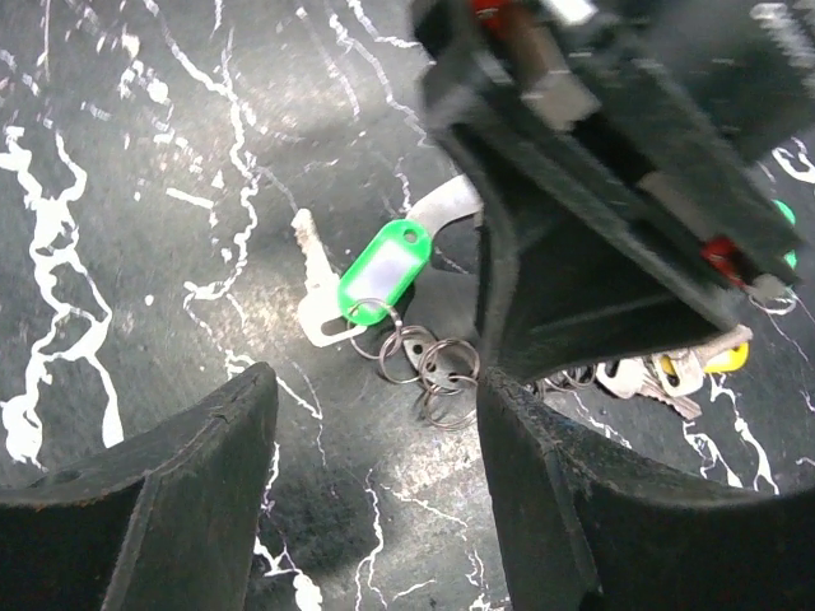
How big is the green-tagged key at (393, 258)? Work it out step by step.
True size ≈ 4.5 cm
Edge pixels: (347, 317), (420, 225)
Apparent size = √((420 − 347)² + (317 − 225)²) = 117 px
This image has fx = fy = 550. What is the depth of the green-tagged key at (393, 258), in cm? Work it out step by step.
Depth = focal length × true size ÷ apparent size = 550 × 4.5 ÷ 117 = 21.2 cm
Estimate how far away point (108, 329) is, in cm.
19.2
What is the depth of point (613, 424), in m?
0.226
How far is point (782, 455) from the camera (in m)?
0.241
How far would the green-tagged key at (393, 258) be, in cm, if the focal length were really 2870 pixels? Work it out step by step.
Depth = focal length × true size ÷ apparent size = 2870 × 4.5 ÷ 117 = 110.4 cm
